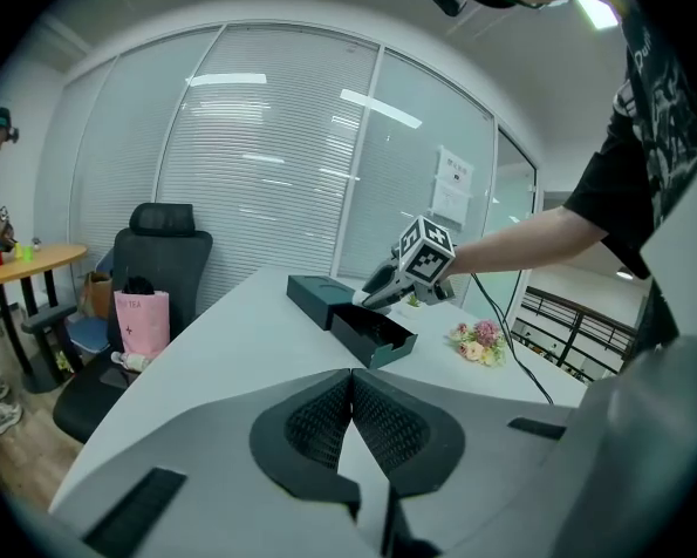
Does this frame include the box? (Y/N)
Y.
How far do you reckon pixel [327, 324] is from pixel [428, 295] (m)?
Approx. 0.225 m.
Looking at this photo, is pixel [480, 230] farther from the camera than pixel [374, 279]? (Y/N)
Y.
